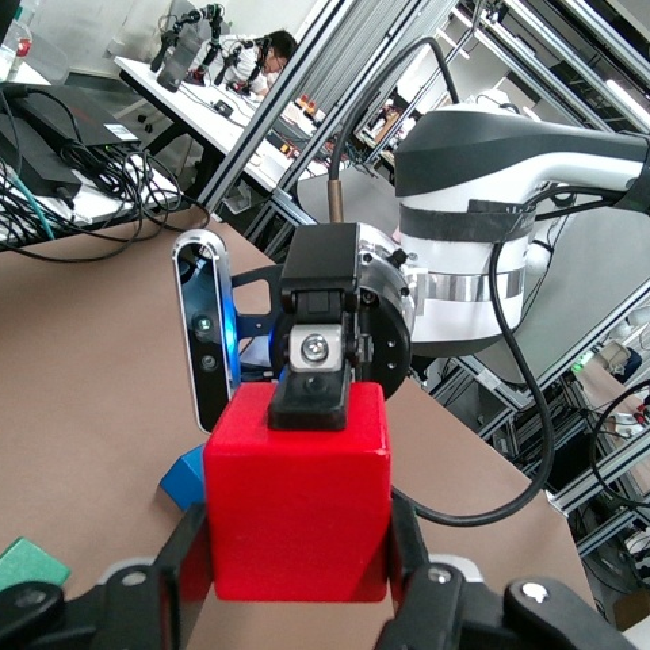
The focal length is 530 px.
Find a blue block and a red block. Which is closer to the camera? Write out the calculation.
Blue block: at (184, 480), depth ≈ 57.9 cm
Red block: at (298, 500), depth ≈ 13.4 cm
Comparison: 13.4 < 57.9
Closer to the camera: red block
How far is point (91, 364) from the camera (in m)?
0.668
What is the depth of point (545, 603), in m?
0.102
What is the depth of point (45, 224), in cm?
80.4
